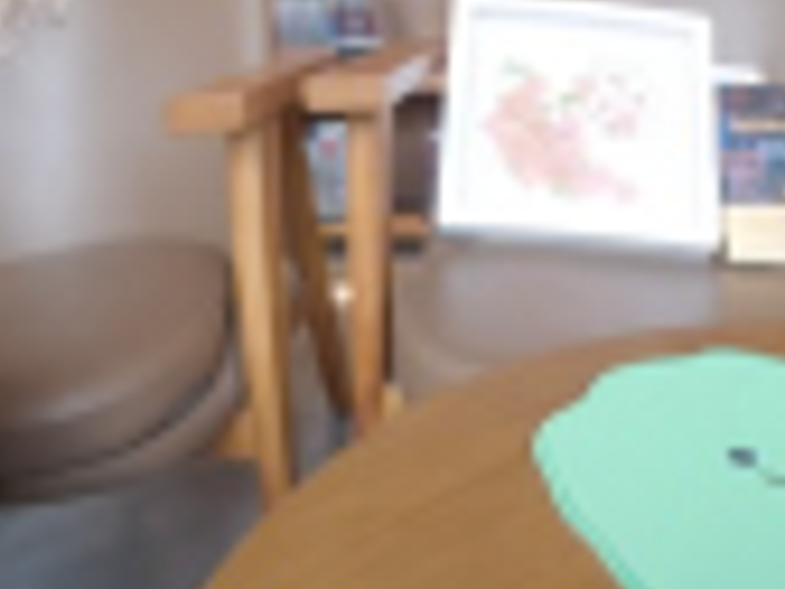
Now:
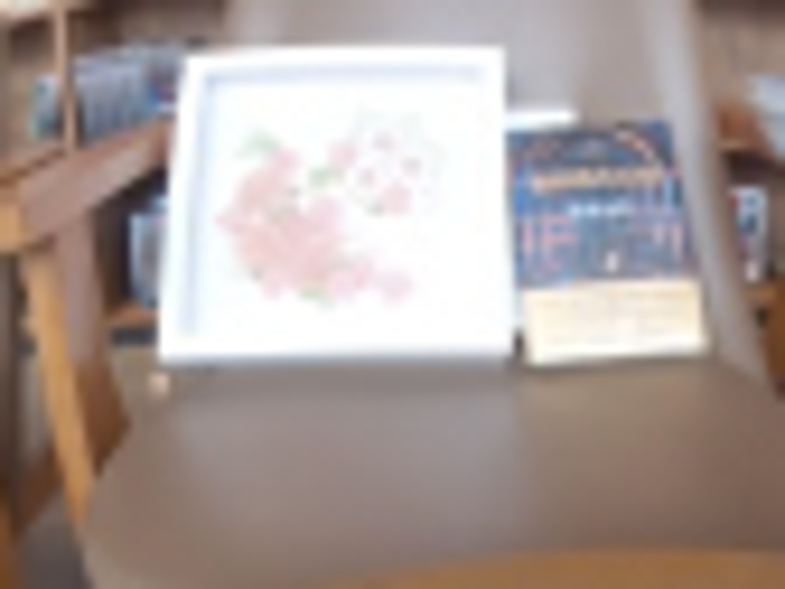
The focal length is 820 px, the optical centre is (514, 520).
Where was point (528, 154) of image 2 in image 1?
[729, 102]
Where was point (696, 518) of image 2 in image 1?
out of view
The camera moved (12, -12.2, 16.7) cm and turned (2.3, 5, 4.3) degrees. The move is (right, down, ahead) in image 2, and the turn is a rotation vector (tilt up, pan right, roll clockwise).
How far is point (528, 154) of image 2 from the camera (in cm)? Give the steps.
In image 1: (729, 102)
Lens distortion: too large to triangulate
Estimated depth ≈ 66.5 cm
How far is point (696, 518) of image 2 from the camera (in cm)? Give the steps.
In image 1: out of view, so can't triangulate
Estimated depth ≈ 49.5 cm
